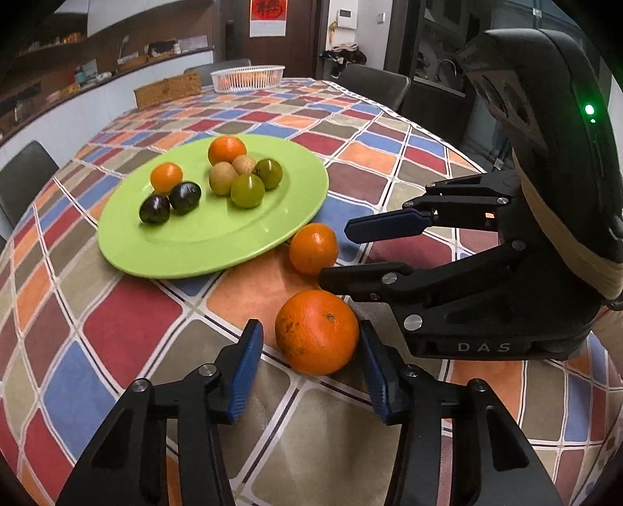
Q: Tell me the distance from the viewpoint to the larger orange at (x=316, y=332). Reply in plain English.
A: In camera coordinates, the larger orange at (x=316, y=332) has a depth of 0.097 m.
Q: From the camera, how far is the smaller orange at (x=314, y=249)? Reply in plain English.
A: Relative to the camera, the smaller orange at (x=314, y=249) sits at a depth of 0.138 m.
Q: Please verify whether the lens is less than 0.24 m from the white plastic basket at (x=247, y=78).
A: No.
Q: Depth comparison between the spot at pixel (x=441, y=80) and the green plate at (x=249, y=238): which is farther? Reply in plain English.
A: As for the spot at pixel (x=441, y=80) and the green plate at (x=249, y=238), the farther away is the spot at pixel (x=441, y=80).
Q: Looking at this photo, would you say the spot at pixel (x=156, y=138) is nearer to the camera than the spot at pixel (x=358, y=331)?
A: No.
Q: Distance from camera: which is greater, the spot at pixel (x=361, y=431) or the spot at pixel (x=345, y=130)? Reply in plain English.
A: In this photo, of the spot at pixel (x=361, y=431) and the spot at pixel (x=345, y=130), the more distant one is the spot at pixel (x=345, y=130).
